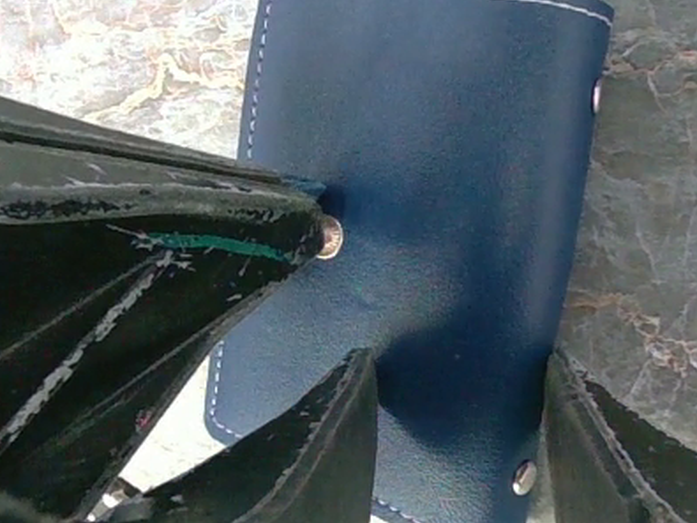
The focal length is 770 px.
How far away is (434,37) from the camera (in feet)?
0.46

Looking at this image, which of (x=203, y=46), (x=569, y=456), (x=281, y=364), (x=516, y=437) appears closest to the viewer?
(x=569, y=456)

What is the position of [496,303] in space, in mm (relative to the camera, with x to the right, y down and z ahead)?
(27, 8, 138)

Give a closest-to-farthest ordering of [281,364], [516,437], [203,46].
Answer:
[516,437]
[281,364]
[203,46]

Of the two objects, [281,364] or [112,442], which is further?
[281,364]

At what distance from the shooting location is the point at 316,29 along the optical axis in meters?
0.15

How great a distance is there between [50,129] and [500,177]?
0.234 ft

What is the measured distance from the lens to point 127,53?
210 millimetres

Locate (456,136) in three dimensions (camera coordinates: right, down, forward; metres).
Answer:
(0.020, -0.023, 0.139)

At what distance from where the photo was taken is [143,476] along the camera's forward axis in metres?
0.22

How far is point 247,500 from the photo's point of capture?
80 mm

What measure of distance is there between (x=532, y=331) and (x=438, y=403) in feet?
0.08

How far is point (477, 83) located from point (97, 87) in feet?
0.40

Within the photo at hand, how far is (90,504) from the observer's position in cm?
11.9

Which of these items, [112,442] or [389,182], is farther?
[389,182]

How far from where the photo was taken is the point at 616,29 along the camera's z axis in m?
0.14

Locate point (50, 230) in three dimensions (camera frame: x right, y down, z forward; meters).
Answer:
(-0.037, -0.004, 0.104)

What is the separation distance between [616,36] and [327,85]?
5.6cm

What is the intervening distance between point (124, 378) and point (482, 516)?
7.0 centimetres

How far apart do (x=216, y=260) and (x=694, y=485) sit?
0.268 ft

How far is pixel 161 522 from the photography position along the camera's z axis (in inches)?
2.83

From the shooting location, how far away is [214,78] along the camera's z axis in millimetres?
194
